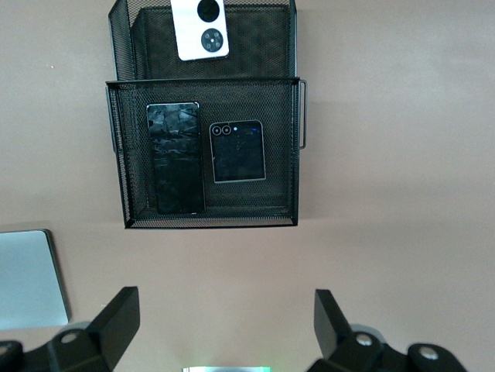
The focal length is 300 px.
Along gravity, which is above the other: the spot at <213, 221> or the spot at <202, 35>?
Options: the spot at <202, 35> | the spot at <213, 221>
the spot at <213, 221>
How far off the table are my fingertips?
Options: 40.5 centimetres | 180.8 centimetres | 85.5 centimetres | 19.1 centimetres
40.5 centimetres
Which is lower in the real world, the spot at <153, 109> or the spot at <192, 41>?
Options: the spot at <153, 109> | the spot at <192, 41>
the spot at <192, 41>
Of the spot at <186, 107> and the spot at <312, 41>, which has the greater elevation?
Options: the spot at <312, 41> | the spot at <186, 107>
the spot at <186, 107>
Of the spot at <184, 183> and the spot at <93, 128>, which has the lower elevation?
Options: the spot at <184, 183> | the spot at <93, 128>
the spot at <93, 128>
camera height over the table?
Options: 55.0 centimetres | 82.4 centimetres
55.0 centimetres
